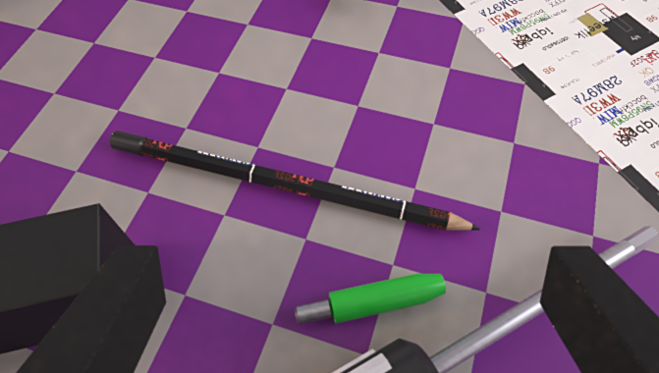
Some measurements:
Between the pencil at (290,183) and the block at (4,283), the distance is 8.5cm.
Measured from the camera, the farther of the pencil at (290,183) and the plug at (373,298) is the pencil.
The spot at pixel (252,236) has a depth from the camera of 17.0cm.
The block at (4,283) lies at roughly 13.3cm from the camera.
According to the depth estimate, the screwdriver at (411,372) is 12.5cm from the camera.
